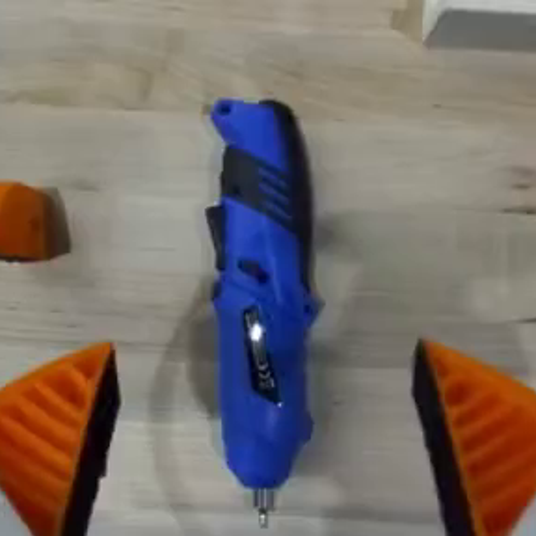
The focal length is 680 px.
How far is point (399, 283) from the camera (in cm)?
38.4
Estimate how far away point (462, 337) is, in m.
0.385
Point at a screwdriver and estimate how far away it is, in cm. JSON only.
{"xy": [259, 296], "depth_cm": 34.5}
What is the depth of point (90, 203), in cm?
38.6
